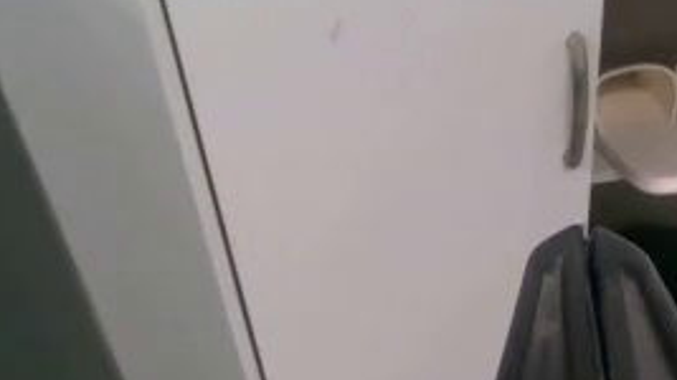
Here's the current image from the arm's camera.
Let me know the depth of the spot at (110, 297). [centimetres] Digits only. 84.0
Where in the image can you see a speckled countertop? No speckled countertop in view.
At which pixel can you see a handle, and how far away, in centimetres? (579, 100), 47.4 cm
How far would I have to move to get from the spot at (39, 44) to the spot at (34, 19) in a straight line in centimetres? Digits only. 2.0
